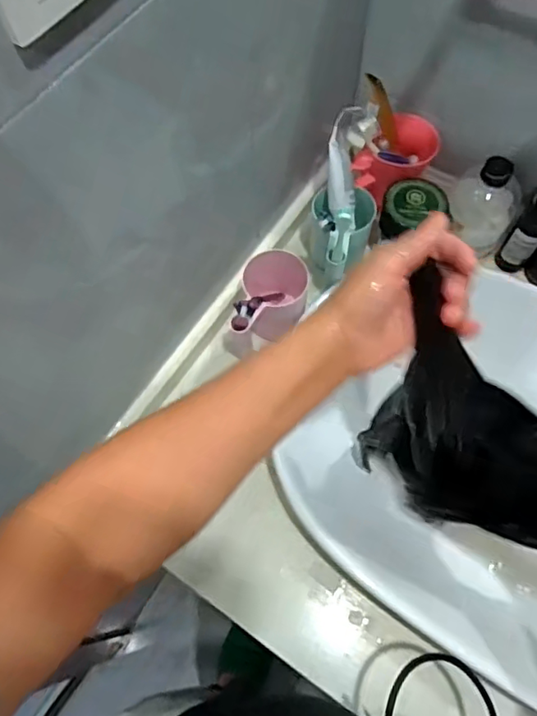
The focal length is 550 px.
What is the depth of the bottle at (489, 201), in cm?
66.1
